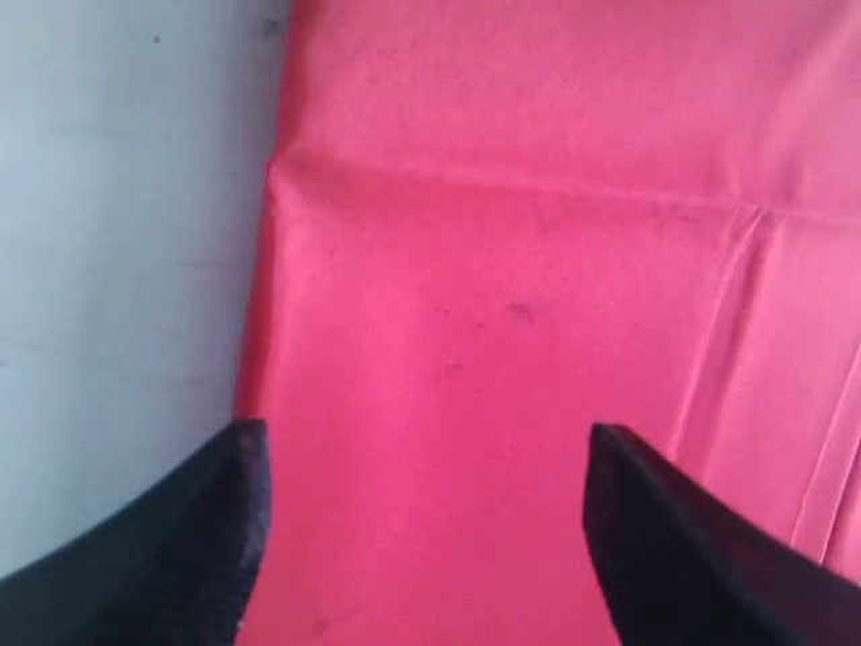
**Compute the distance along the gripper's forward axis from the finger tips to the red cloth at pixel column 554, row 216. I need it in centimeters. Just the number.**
10.4

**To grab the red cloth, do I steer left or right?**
right

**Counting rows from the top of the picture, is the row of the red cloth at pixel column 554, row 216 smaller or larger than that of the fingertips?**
smaller

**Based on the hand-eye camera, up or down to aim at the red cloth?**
up

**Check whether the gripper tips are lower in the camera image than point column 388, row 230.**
yes

